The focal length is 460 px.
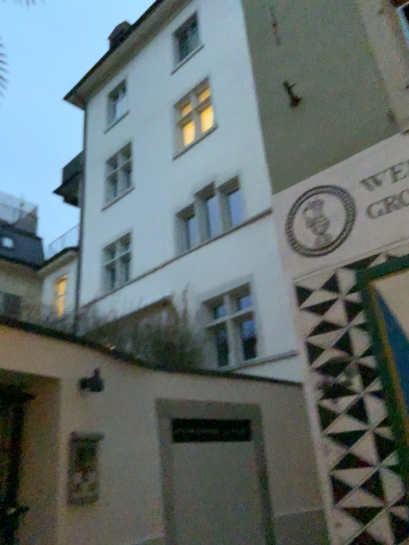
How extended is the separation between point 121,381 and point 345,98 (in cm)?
367

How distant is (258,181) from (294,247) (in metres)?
0.93

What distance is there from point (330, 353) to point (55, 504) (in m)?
2.66

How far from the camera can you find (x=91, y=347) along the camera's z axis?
15.1 ft

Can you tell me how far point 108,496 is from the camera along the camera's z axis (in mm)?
4262

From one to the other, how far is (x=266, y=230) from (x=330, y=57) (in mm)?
1840

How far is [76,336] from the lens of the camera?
4.52 meters

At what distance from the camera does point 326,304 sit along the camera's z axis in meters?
4.01

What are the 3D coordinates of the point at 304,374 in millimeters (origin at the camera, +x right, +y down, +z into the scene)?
(873, 933, 3951)

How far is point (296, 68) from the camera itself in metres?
4.81

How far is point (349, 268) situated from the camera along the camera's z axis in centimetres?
393

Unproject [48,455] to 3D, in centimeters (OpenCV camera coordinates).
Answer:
(-137, 167, 404)

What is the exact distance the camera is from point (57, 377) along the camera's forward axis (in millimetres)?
4121

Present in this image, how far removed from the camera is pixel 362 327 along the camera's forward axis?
12.2ft

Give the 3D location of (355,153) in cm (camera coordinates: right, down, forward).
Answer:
(139, -104, 418)

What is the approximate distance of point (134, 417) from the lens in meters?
4.97

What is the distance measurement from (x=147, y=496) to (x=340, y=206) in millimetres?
3561

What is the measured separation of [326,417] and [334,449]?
0.25 meters
